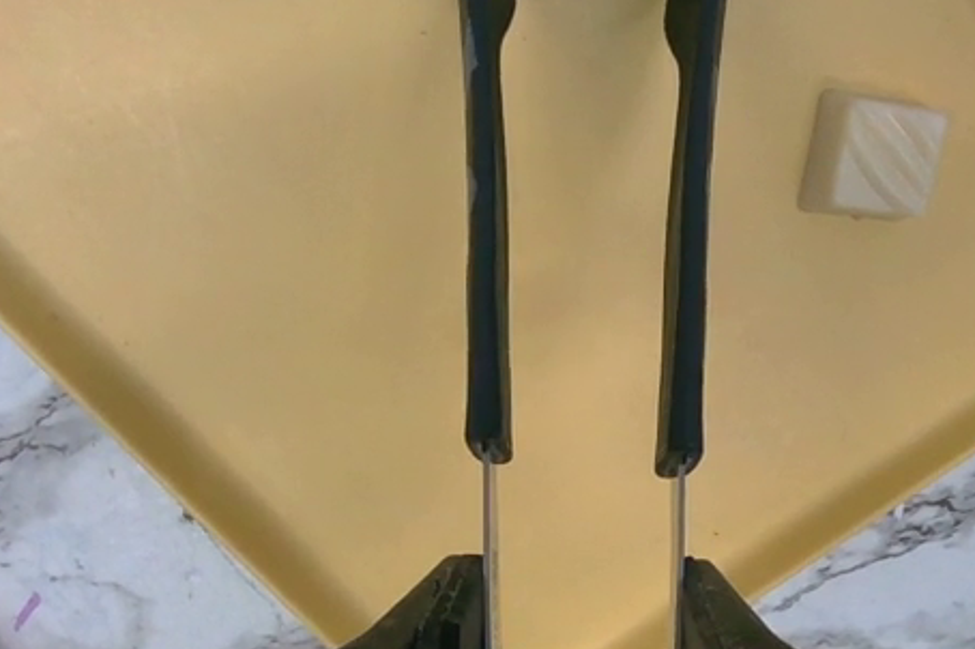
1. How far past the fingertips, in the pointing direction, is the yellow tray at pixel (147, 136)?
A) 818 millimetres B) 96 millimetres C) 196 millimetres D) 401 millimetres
B
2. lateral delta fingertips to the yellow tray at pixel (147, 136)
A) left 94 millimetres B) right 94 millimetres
A
